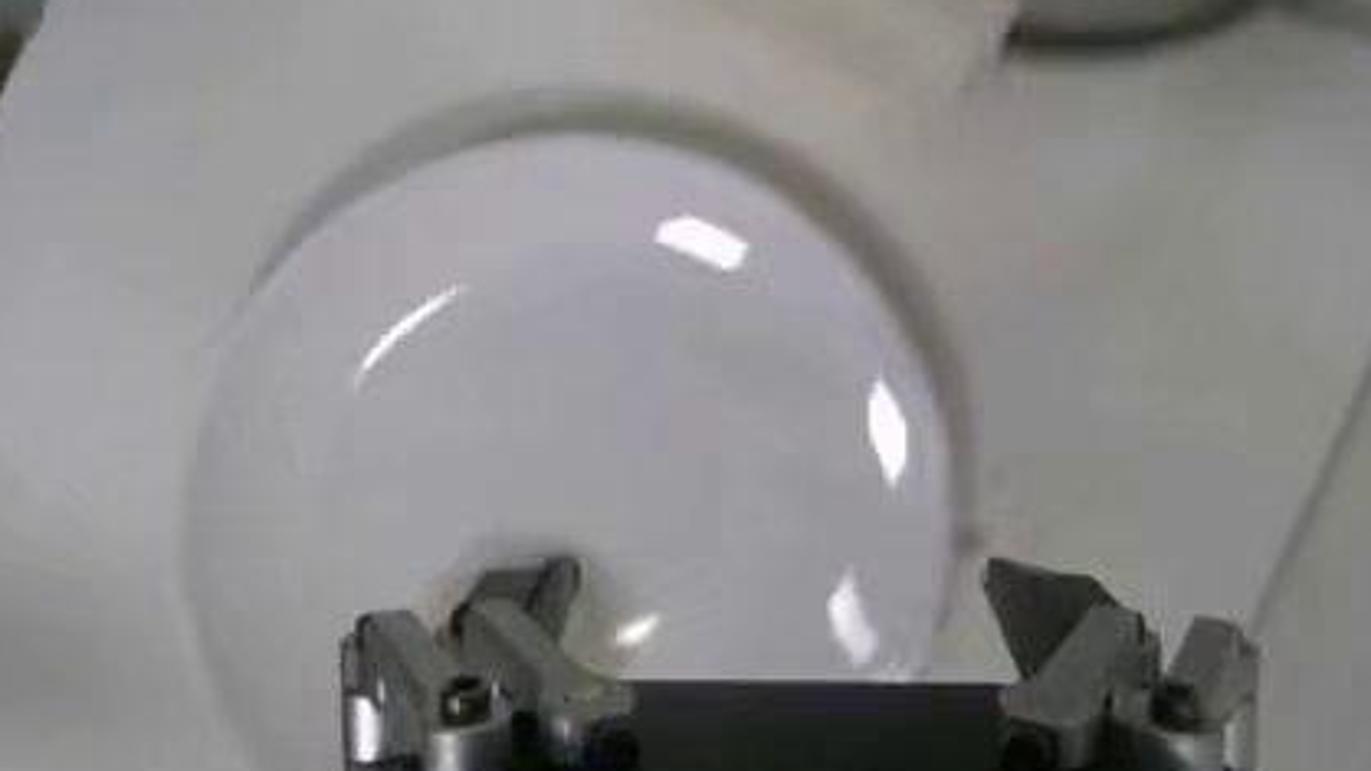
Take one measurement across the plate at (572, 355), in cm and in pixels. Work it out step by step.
True size: about 30.2 cm
Opposite edges: (189, 564), (910, 344)
Apparent size = sqrt((910 - 189)^2 + (564 - 344)^2) = 754 px
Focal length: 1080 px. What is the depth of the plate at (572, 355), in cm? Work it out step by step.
Depth = focal length * true size / apparent size = 1080 * 30.2 / 754 = 43.3 cm
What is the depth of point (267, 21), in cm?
43.7
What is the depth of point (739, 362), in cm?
46.2
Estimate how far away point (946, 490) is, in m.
0.46
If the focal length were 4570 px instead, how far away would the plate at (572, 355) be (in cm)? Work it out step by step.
Depth = focal length * true size / apparent size = 4570 * 30.2 / 754 = 183.0 cm
